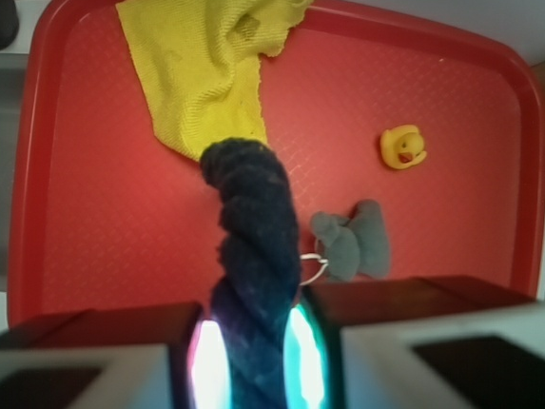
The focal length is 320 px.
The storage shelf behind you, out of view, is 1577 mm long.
- How much farther than the red tray at pixel (89, 231) is the surface at (461, 214) from the camera?
- about 1.6 inches
- I'm wondering how far the surface at (39, 120) is from the red tray at pixel (89, 231).
- about 3.2 inches
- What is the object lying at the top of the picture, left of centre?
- A yellow cloth
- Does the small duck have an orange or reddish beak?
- Yes, its beak is orange-red.
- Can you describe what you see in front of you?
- I'm looking down at a red tray with raised edges, holding a yellow cloth, a small yellow rubber duck and a grey soft toy. A dark, twisted rope-like item is between my gripper's fingers, close to the camera. There are bright lights glowing beside it at the bottom of the view.
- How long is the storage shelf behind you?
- The storage shelf is 1577 mm long.
